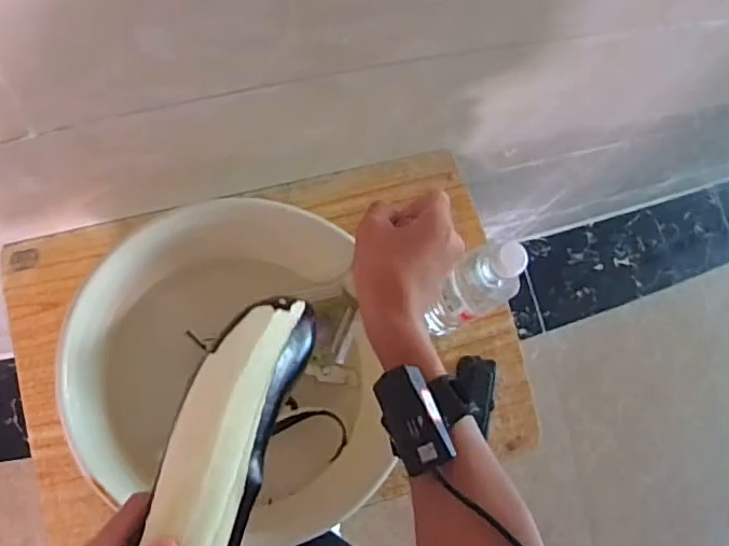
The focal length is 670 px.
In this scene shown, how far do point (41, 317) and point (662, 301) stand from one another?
173.9 cm

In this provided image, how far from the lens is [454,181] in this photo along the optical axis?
913 mm

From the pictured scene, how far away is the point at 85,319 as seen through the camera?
2.020 feet

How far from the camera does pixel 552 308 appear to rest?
1.740m

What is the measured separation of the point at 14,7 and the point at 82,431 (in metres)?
0.411

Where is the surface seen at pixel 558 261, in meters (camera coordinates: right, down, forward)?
(0.544, -0.026, 1.797)

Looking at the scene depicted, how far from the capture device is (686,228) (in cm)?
199.7

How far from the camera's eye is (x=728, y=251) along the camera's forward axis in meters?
2.027

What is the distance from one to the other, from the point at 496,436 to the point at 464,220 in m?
0.281

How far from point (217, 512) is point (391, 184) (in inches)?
23.21

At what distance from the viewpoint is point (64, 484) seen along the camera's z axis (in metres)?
0.689

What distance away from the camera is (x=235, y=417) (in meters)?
0.377

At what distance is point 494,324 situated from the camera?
33.39 inches

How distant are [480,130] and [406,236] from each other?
1.333 ft

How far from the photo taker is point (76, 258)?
74.9 centimetres

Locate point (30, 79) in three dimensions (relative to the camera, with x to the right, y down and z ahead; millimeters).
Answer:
(-246, -147, 437)

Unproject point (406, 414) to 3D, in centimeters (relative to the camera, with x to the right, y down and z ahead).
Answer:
(3.0, 9.2, 43.2)

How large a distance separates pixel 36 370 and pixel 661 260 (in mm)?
1782
